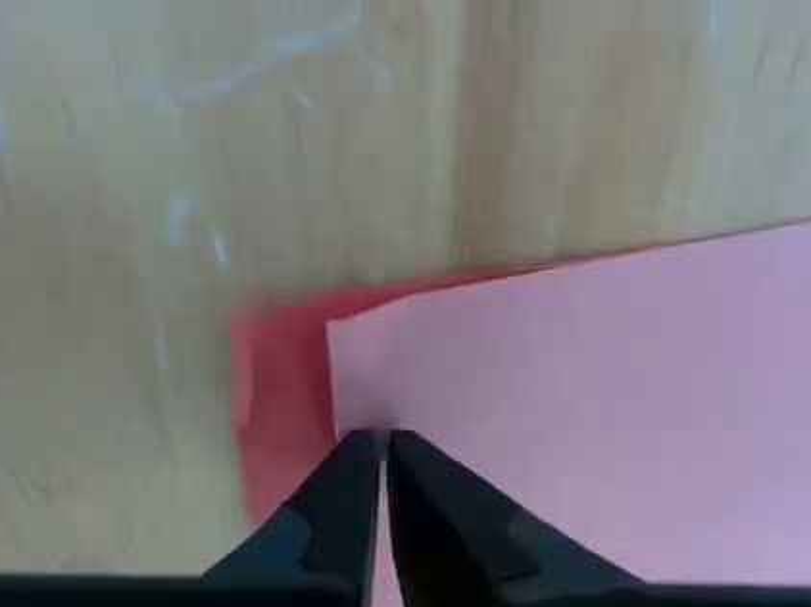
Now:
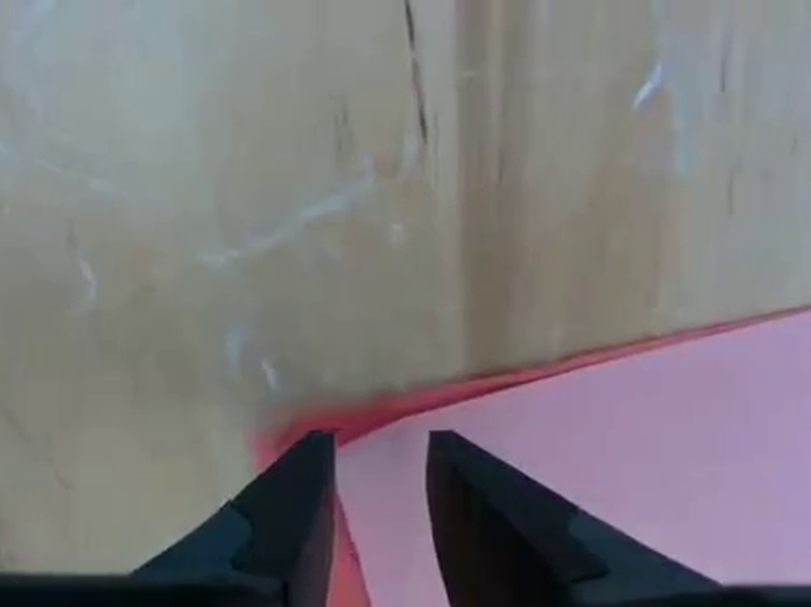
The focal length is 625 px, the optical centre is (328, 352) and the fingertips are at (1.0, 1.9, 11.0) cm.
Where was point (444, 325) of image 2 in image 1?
[431, 200]
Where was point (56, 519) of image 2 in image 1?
out of view
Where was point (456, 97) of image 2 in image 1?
out of view
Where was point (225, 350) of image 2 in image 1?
[168, 219]
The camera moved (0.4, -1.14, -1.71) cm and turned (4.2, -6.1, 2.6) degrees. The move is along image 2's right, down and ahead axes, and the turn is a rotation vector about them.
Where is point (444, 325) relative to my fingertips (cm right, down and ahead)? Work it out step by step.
Same point in image 1: (431, 200)
Lens distortion: small
Without the rotation = (431, 200) rotated by (-4.2, 6.1, -2.6) degrees = (493, 239)
Disparity in y = 239 - 325 = -86 px
Pixels from centre = 239 - 352 = -113 px
Depth = (focal length * move down - pixels from centre * move ahead) / disparity = (625 * (-1.14) - (-113) * (-1.71)) / (-86) = (-712.5 - 193.23) / (-86) = -905.73 / (-86) = 10.5 cm
Right of the camera = (x - centre x) * depth / focal length = (444 - 328) * 10.5 / 625 = 1.9 cm
Down from the camera = (y - centre y) * depth / focal length = (325 - 352) * 10.5 / 625 = -0.5 cm
Offset = (right, down, depth) - fingertips = (1.9, -0.5, 10.5) - (1.0, 1.9, 11.0) = (0.9, -2.4, -0.5) cm
Is that point where the fingertips would close? no
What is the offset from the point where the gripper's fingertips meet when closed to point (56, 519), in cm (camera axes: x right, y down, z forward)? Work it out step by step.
Same point in image 1: out of view, so can't triangulate
Estimated depth: about 12.2 cm
Right of the camera = (x - centre x) * depth / focal length = (56 - 328) * 12.2 / 625 = -5.3 cm
Down from the camera = (y - centre y) * depth / focal length = (519 - 352) * 12.2 / 625 = 3.3 cm
Offset = (right, down, depth) - fingertips = (-5.3, 3.3, 12.2) - (1.0, 1.9, 11.0) = (-6.3, 1.4, 1.2) cm
Is that point where the fingertips would close? no
